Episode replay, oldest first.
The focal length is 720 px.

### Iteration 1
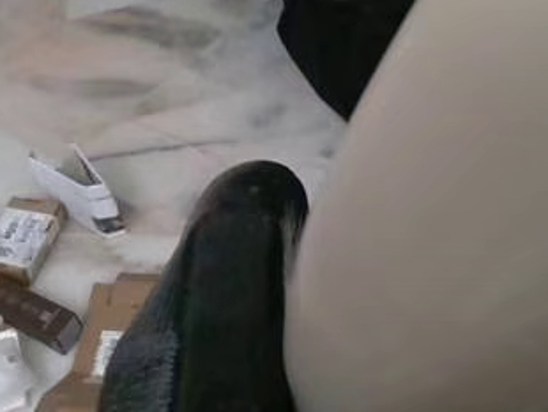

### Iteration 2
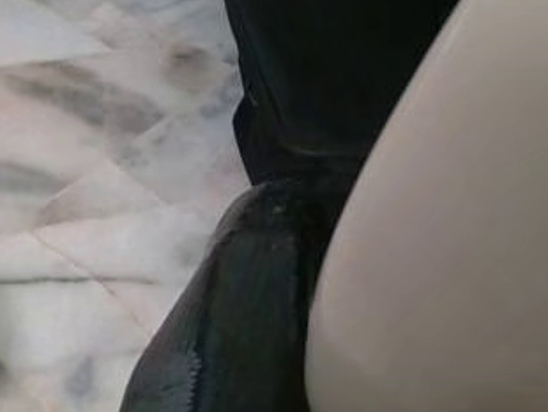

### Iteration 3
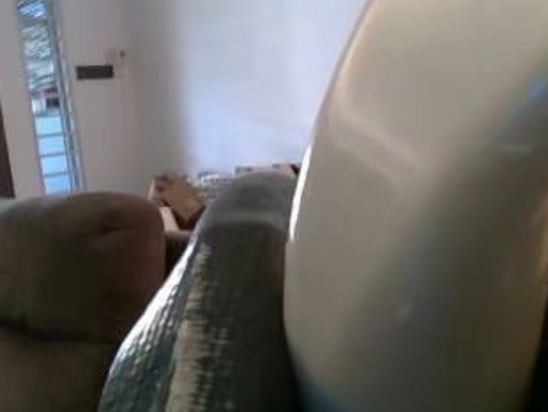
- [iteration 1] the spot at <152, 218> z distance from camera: 105 cm
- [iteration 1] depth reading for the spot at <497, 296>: 7 cm
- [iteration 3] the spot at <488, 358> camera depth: 5 cm
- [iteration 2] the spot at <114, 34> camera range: 120 cm
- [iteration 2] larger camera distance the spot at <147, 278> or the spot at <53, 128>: the spot at <53, 128>
